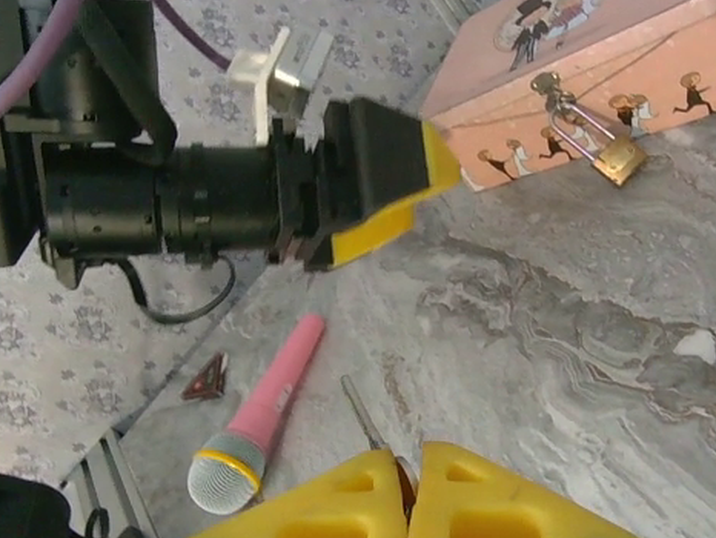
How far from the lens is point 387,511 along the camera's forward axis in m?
0.07

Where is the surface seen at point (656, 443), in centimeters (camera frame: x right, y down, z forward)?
(14.0, 8.2, 27.3)

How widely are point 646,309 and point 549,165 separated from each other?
17.8cm

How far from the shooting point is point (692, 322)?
0.30m

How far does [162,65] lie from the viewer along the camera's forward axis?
680 mm

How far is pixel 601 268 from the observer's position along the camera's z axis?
36.7cm

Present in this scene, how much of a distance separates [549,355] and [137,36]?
0.885 feet

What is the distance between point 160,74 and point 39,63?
50.4 cm

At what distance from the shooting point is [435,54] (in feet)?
2.76

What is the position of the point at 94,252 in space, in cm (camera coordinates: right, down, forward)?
(-11.0, -0.7, 25.9)

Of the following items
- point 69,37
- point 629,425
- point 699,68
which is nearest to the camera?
point 69,37

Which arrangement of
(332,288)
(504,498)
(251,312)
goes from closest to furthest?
1. (504,498)
2. (332,288)
3. (251,312)

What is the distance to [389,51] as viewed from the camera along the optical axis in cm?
81.0

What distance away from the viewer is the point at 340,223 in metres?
0.25

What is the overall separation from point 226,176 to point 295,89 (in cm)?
6.6

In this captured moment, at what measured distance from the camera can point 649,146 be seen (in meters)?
0.41

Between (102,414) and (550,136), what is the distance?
566mm

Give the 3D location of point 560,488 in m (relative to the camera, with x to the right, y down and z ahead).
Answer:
(0.100, 0.108, 0.292)

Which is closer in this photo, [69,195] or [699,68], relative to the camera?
[69,195]

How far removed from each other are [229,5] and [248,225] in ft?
1.78

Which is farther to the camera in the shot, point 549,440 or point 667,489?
point 549,440

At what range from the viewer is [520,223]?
1.487 feet
